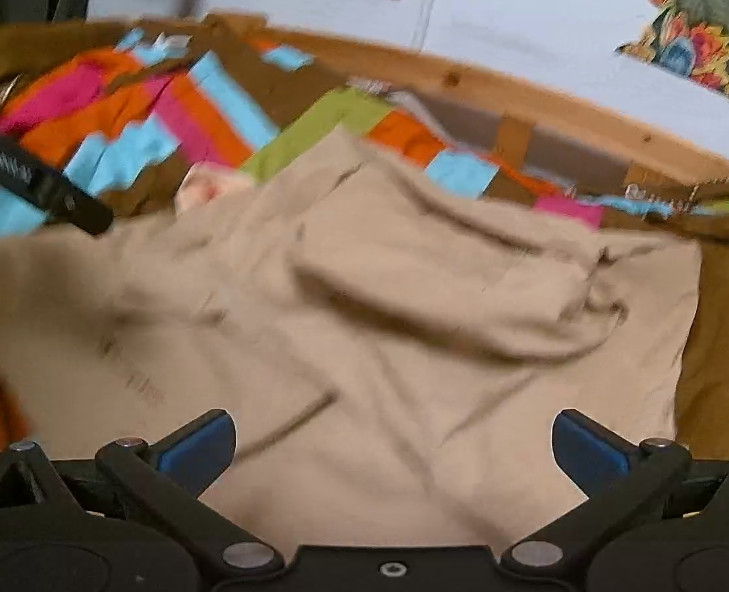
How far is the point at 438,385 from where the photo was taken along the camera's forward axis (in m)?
0.338

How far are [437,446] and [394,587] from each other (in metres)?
0.258

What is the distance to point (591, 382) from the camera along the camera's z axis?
13.49 inches

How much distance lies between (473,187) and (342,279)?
313 millimetres

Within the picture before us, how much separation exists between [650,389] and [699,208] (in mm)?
304

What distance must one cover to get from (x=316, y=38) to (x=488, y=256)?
542 millimetres

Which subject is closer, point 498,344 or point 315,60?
point 498,344

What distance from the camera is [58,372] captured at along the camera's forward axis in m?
0.278

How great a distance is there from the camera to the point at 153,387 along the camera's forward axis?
11.81 inches

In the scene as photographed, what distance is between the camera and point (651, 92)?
58.1 cm

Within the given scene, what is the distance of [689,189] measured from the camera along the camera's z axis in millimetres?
528

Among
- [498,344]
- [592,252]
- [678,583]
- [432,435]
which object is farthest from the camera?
[592,252]

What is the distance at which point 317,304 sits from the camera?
384mm

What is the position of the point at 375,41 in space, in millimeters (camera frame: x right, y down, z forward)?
(12, -396, 698)

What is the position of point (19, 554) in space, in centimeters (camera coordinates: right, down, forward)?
(-4.7, 3.4, 4.7)

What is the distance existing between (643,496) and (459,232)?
0.373m

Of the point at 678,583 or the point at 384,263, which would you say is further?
the point at 384,263

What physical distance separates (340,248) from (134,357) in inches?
6.57

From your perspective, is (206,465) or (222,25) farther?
(222,25)

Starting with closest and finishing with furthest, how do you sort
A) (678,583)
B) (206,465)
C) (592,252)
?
(678,583) < (206,465) < (592,252)

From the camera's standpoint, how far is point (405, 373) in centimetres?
34.4

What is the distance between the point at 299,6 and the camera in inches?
31.04

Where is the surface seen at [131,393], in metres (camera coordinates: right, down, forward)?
(-0.150, 0.062, 0.289)
